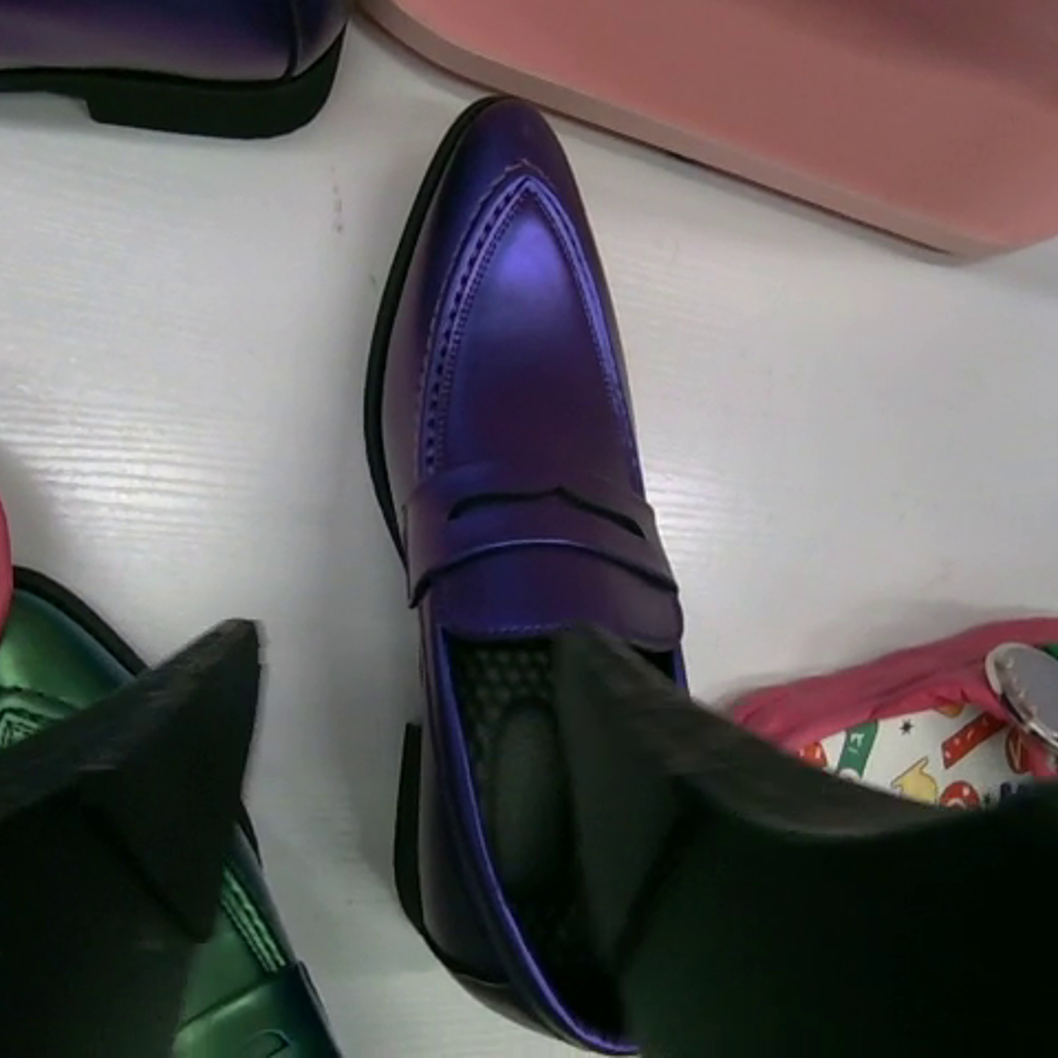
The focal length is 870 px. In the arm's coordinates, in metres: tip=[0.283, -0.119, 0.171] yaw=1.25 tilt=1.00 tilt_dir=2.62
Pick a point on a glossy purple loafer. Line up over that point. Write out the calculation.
Glossy purple loafer: at (501, 428)
Spot straight below the gripper: (293, 624)
Error right in the picture ≈ 0.055 m
Error up in the picture ≈ 0.059 m
Picture right, in the arm's axes = (cos(yaw), sin(yaw)) = (cos(1.25), sin(1.25)) = (0.315, 0.949)
Picture up, in the arm's axes = (-sin(yaw), cos(yaw)) = (-0.949, 0.315)
Move = error right × picture right + error up × picture up = 0.055 × (0.315, 0.949) + 0.059 × (-0.949, 0.315) = (-0.039, 0.071) m
Target = tip + move = (0.283, -0.119) + (-0.039, 0.071) = (0.244, -0.048) m
Length of the move = √((-0.039)² + 0.071²) = 0.081 m
Lined up before the move (within 0.02 m)? 0.081 ≥ 0.02, so no
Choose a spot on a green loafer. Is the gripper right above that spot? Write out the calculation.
Green loafer: at (250, 997)
Spot straight below the gripper: (293, 624)
Error right in the picture ≈ -0.019 m
Error up in the picture ≈ -0.101 m
Picture right, in the arm's axes = (cos(yaw), sin(yaw)) = (cos(1.25), sin(1.25)) = (0.315, 0.949)
Picture up, in the arm's axes = (-sin(yaw), cos(yaw)) = (-0.949, 0.315)
Move = error right × picture right + error up × picture up = -0.019 × (0.315, 0.949) + (-0.101) × (-0.949, 0.315) = (0.090, -0.050) m
Target = tip + move = (0.283, -0.119) + (0.090, -0.050) = (0.373, -0.169) m
Length of the move = √(0.090² + (-0.050)²) = 0.103 m
Lined up (within 0.02 m)? 0.103 ≥ 0.02, so no
